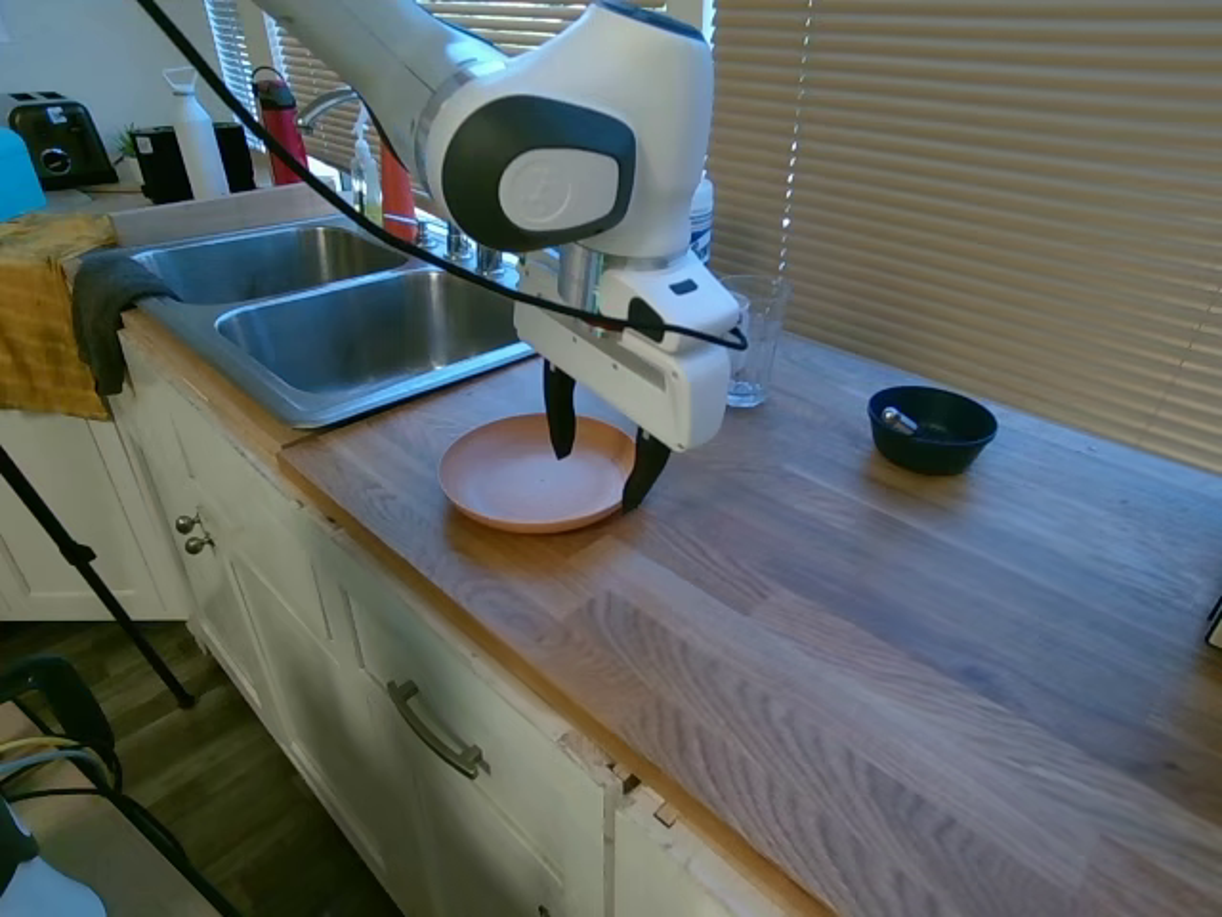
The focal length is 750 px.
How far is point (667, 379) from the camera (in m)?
0.502
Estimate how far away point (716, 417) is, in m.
0.510
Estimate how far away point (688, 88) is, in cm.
41.8
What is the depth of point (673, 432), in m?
0.512
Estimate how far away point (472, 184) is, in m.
0.388
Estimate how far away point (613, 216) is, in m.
0.428
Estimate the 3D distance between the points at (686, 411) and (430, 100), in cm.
23.5
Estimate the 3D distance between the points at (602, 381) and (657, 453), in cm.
6.8
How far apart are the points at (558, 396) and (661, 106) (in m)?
0.255
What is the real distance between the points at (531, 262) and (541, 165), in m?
0.179
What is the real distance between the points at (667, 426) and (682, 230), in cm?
12.9
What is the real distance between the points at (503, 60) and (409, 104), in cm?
6.4
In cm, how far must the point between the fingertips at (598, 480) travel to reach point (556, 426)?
5.7
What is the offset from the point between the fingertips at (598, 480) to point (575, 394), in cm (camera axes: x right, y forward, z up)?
-1.9, -1.5, 7.1
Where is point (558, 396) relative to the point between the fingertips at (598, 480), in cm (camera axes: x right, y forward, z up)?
-3.2, -2.0, 6.9
